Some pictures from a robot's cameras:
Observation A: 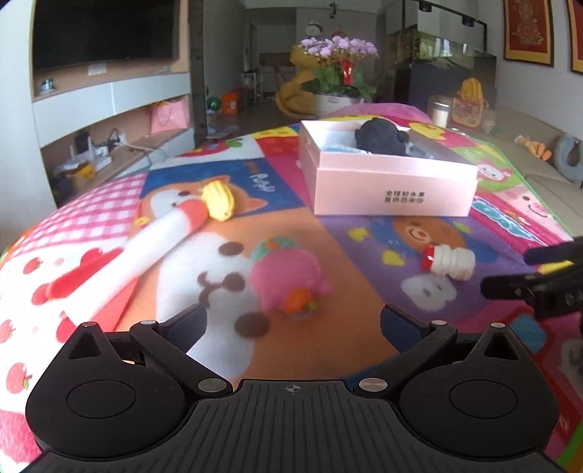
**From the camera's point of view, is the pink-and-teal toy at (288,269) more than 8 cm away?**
Yep

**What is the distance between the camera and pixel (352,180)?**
About 25.5 cm

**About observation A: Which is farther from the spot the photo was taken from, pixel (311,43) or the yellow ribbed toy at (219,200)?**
Pixel (311,43)

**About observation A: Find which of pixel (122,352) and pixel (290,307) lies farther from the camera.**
Pixel (290,307)

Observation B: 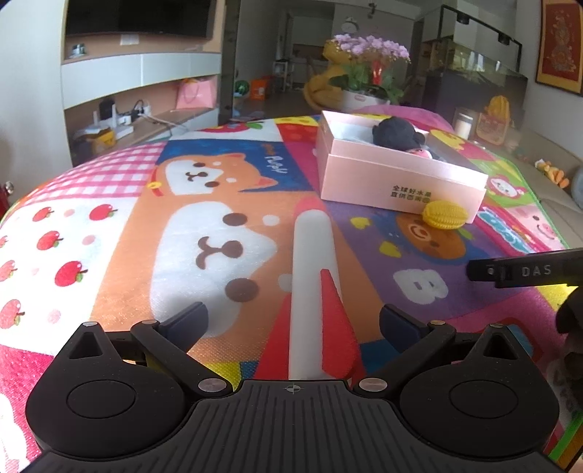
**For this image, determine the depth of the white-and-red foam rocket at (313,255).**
About 16.4 cm

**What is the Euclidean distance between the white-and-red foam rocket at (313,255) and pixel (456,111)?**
About 241.3 cm

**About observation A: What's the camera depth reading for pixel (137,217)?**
About 27.0 cm

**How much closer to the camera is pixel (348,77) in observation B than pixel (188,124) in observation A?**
88.2 cm

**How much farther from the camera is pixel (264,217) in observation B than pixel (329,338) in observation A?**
9.1 cm

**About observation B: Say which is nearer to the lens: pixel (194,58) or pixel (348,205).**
Pixel (348,205)

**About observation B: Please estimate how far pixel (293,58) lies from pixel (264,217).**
About 594.8 cm

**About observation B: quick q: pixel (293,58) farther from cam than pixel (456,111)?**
Yep

